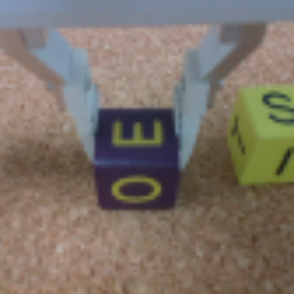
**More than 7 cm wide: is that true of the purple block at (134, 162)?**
no

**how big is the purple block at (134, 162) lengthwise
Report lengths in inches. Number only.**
1.9

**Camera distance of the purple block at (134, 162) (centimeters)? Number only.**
15.4

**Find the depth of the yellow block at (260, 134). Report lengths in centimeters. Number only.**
15.8

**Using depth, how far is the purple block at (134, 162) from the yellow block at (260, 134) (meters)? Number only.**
0.055

